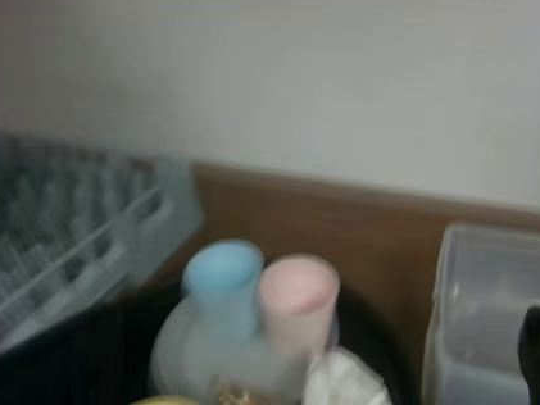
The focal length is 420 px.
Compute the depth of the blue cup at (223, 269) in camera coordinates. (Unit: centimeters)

45.8 centimeters

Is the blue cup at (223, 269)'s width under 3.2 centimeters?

no

